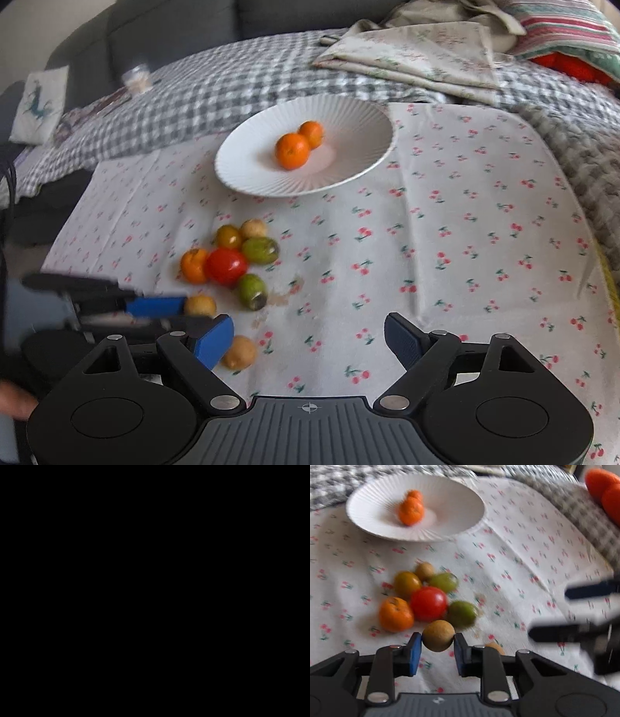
When the small round brown fruit at x=438, y=635 and the white ribbed plate at x=369, y=515 are compared by camera distance, the farther is the white ribbed plate.
The camera's distance to the spot at x=545, y=556 comes out to 13 inches.
From the lens, the red tomato at x=429, y=604 is about 8 inches away.
